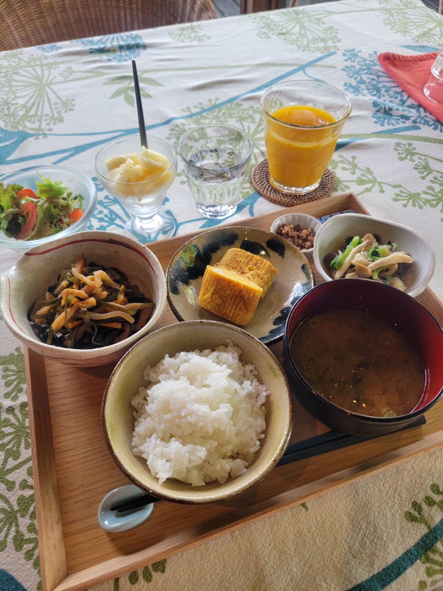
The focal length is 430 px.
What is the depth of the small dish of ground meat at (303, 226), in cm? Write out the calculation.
Edges: (272, 224), (312, 253)
Real span ≈ 5.0 cm
Span in pixels = √((312 - 272)² + (253 - 224)²) = 49 px
Depth = focal length · real span / span in pixels = 430 · 5.0 / 49 = 43.9 cm
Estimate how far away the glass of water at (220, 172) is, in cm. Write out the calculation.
Edges: (215, 125), (215, 219)
Real span ≈ 10.5 cm
Span in pixels = 219 - 125 = 94 px
Depth = focal length · real span / span in pixels = 430 · 10.5 / 94 = 48.0 cm
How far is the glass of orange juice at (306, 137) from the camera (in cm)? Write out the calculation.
Edges: (304, 80), (304, 194)
Real span ≈ 12.6 cm
Span in pixels = 194 - 80 = 114 px
Depth = focal length · real span / span in pixels = 430 · 12.6 / 114 = 47.5 cm
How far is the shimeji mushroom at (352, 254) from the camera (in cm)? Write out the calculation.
Edges: (372, 235), (333, 278)
Real span ≈ 5.1 cm
Span in pixels = √((372 - 333)² + (278 - 235)²) = 58 px
Depth = focal length · real span / span in pixels = 430 · 5.1 / 58 = 37.8 cm
